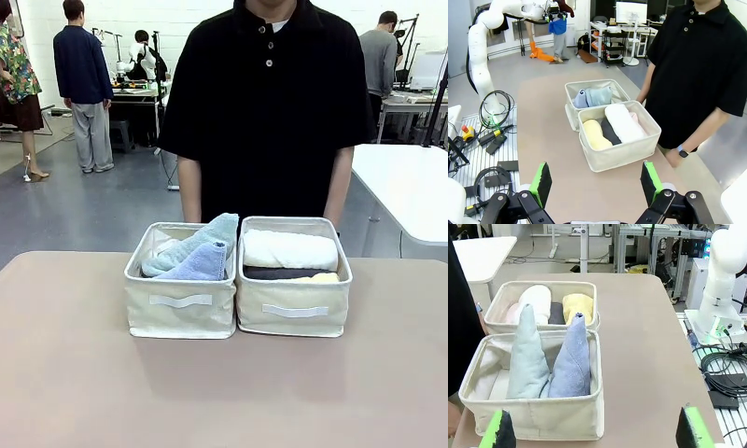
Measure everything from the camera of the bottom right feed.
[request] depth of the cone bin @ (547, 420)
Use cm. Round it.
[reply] 57
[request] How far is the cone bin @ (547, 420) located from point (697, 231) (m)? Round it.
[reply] 2.29
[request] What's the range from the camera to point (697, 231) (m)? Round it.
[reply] 2.37
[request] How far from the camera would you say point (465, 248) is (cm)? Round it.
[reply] 151
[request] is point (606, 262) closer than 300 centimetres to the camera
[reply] no
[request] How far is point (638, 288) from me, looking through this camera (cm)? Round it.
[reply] 116
